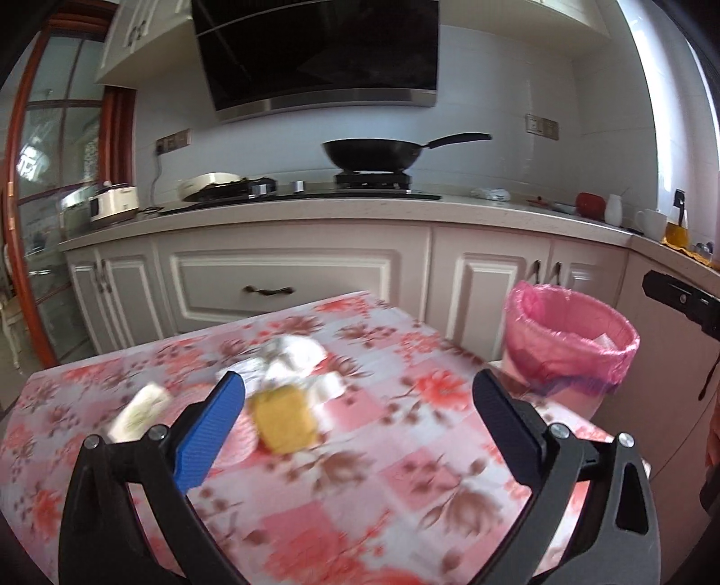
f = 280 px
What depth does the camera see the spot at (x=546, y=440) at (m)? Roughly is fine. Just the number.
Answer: 0.06
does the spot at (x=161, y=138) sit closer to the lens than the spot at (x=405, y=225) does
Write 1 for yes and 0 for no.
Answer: 0
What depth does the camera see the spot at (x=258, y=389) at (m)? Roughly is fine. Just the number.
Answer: 0.27
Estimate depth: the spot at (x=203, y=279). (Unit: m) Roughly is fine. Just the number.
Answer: 0.67
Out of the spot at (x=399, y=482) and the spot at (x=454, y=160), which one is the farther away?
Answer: spot at (x=454, y=160)
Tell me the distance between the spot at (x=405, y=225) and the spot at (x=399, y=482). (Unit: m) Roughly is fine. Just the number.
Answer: 0.47
